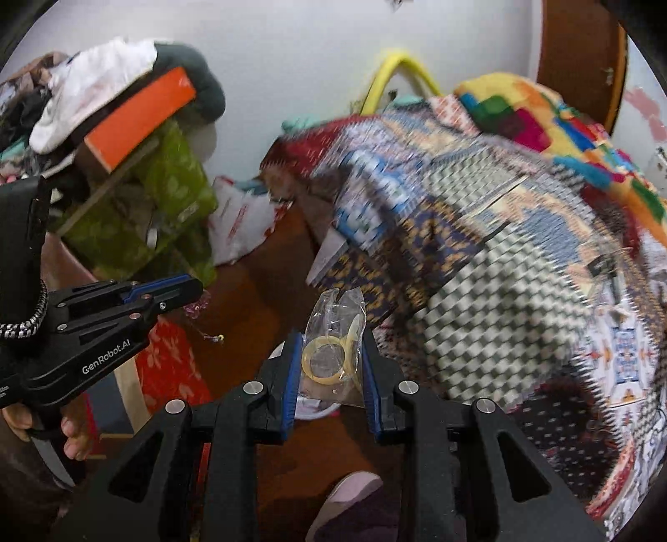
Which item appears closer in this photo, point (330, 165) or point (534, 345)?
point (534, 345)

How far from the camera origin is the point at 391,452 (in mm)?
537

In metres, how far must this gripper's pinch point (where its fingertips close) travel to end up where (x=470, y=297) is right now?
0.239

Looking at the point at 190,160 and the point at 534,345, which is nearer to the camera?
the point at 534,345

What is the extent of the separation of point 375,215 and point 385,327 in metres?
0.174

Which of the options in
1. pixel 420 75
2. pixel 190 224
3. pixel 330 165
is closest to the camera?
pixel 330 165

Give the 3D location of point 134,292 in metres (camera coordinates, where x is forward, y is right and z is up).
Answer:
(0.141, -0.132, -0.011)

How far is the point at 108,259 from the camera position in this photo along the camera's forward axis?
505 millimetres

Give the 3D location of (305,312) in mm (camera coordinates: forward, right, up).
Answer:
(802, -64, -116)

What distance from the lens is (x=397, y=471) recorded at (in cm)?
50.4

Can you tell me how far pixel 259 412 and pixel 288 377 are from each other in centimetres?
1.8

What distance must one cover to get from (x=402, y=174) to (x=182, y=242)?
0.701m

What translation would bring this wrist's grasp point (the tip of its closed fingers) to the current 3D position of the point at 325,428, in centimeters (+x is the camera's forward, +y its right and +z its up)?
(47.3, -0.1, -37.1)

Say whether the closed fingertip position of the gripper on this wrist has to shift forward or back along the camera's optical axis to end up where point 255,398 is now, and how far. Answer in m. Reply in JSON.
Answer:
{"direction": "back", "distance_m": 0.057}

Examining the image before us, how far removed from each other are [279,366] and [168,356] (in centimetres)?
66.6

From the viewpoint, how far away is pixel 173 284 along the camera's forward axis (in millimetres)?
155

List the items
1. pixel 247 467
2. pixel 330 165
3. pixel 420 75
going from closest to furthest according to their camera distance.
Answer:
pixel 247 467
pixel 330 165
pixel 420 75

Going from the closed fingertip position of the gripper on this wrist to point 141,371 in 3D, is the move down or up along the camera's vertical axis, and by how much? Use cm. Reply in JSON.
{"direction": "down", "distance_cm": 17.0}

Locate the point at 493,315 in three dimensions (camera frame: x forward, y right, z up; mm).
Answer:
(276, 214, -51)

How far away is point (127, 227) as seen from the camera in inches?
19.65

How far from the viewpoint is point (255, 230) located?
3.036 feet

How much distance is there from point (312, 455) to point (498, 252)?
638 millimetres

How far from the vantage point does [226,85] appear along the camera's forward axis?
742 mm

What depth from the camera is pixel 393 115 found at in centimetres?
44.1

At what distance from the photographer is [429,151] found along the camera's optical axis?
38.0 cm

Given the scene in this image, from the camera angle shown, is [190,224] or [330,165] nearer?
[330,165]

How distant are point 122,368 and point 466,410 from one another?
0.609 meters
